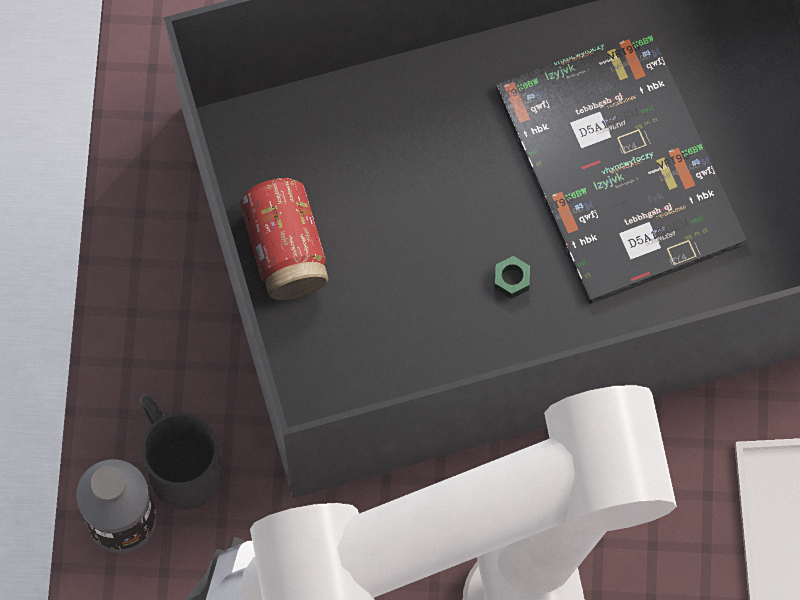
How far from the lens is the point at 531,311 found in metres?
2.841

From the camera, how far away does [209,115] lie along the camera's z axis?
9.521 ft

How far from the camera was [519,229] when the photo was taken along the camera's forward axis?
2866 mm

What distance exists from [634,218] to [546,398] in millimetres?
234

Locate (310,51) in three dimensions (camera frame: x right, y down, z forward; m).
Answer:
(-0.084, -0.233, 2.853)

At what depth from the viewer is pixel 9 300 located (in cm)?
364.1

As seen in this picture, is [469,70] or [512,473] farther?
[469,70]

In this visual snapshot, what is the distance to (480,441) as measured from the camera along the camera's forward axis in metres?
2.790

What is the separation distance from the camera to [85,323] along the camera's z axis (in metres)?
2.842

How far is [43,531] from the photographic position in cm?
355.5

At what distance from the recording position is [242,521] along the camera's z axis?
2.784m

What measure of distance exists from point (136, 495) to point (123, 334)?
0.212 metres

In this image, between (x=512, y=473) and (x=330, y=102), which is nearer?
(x=512, y=473)

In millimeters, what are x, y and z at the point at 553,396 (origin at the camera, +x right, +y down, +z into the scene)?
(137, 86, 2713)

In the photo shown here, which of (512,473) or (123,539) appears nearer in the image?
(512,473)

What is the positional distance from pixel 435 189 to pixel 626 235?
186mm

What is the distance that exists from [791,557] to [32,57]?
1369 mm
